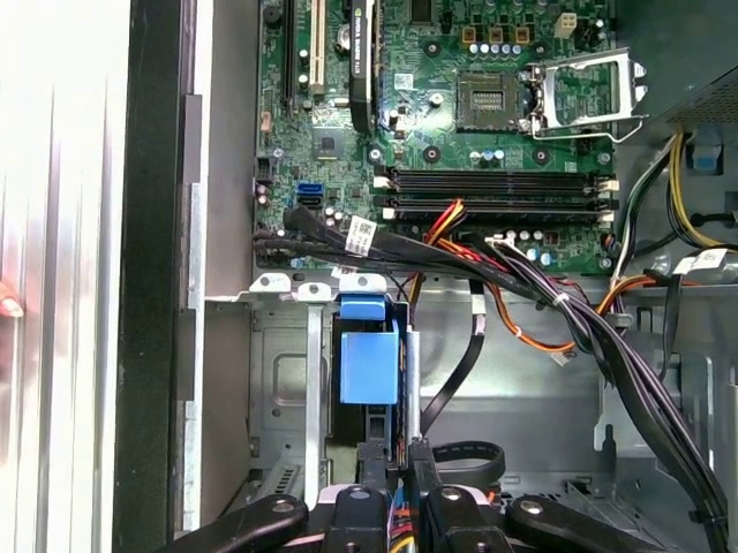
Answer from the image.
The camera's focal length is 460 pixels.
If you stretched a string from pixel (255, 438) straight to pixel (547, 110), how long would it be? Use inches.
11.8 in or so.
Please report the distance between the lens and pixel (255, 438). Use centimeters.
Pixel (255, 438) sits about 31.6 cm away.
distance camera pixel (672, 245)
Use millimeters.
It's roughly 317 mm from the lens.
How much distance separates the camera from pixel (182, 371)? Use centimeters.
Its depth is about 15.7 cm.
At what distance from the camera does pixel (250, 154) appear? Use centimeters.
30.2 cm, roughly.
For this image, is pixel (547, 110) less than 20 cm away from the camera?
Nope
